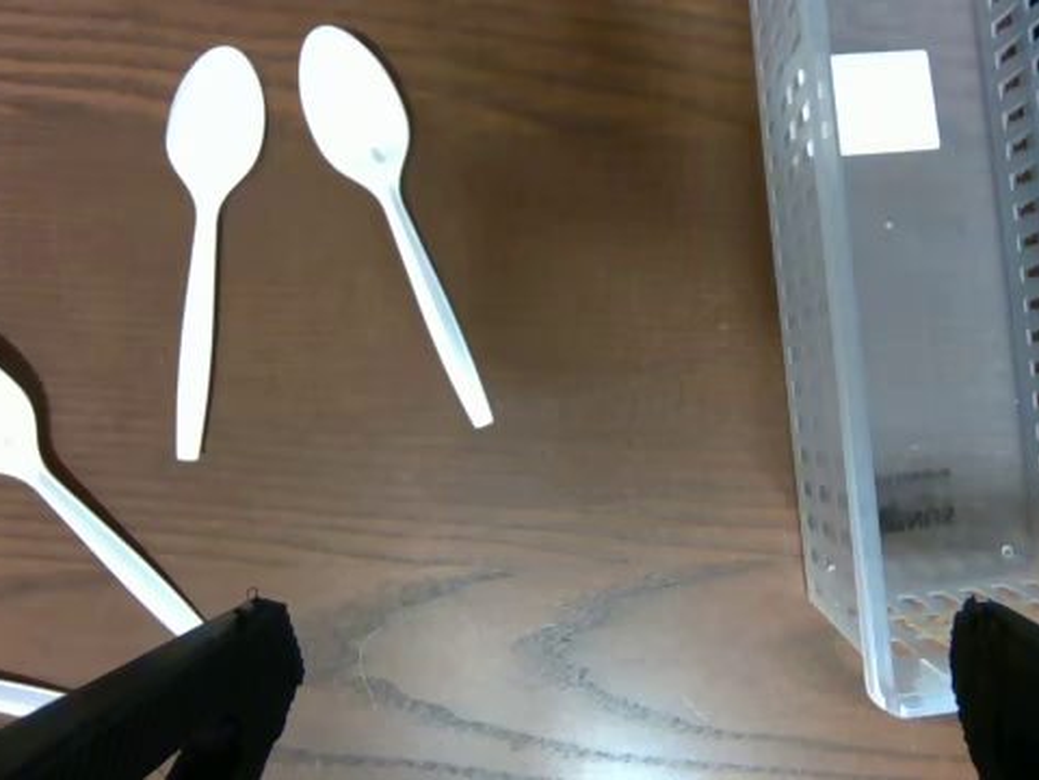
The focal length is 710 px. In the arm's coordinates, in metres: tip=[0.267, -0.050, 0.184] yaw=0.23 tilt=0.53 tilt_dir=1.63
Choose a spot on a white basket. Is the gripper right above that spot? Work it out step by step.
White basket: at (1022, 464)
Going straight down, the gripper lands at: (566, 506)
Error right in the image ~ 0.200 m
Error up in the image ~ 0.019 m
Image right, in the arm's axes = (cos(yaw), sin(yaw)) = (cos(0.23), sin(0.23)) = (0.974, 0.228)
Image up, in the arm's axes = (-sin(yaw), cos(yaw)) = (-0.228, 0.974)
Move = error right * image right + error up * image up = 0.200 * (0.974, 0.228) + 0.019 * (-0.228, 0.974) = (0.190, 0.064) m
Goal = tip + move = (0.267, -0.050) + (0.190, 0.064) = (0.457, 0.014) m
Distance to move = sqrt(0.190**2 + 0.064**2) = 0.200 m
Lined up (within 0.02 m)? 0.200 >= 0.02, so no
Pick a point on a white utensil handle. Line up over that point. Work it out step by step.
White utensil handle: at (440, 317)
Going straight down, the gripper lands at: (566, 506)
Error right in the image ~ -0.054 m
Error up in the image ~ 0.077 m
Image right, in the arm's axes = (cos(yaw), sin(yaw)) = (cos(0.23), sin(0.23)) = (0.974, 0.228)
Image up, in the arm's axes = (-sin(yaw), cos(yaw)) = (-0.228, 0.974)
Move = error right * image right + error up * image up = -0.054 * (0.974, 0.228) + 0.077 * (-0.228, 0.974) = (-0.070, 0.063) m
Goal = tip + move = (0.267, -0.050) + (-0.070, 0.063) = (0.197, 0.013) m
Distance to move = sqrt((-0.070)**2 + 0.063**2) = 0.094 m
Lined up to begin with (within 0.02 m)? 0.094 >= 0.02, so no
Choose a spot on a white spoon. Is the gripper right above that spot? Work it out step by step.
White spoon: at (353, 105)
Going straight down, the gripper lands at: (566, 506)
Error right in the image ~ -0.091 m
Error up in the image ~ 0.164 m
Image right, in the arm's axes = (cos(yaw), sin(yaw)) = (cos(0.23), sin(0.23)) = (0.974, 0.228)
Image up, in the arm's axes = (-sin(yaw), cos(yaw)) = (-0.228, 0.974)
Move = error right * image right + error up * image up = -0.091 * (0.974, 0.228) + 0.164 * (-0.228, 0.974) = (-0.126, 0.139) m
Goal = tip + move = (0.267, -0.050) + (-0.126, 0.139) = (0.141, 0.089) m
Distance to move = sqrt((-0.126)**2 + 0.139**2) = 0.188 m
Lined up (within 0.02 m)? 0.188 >= 0.02, so no
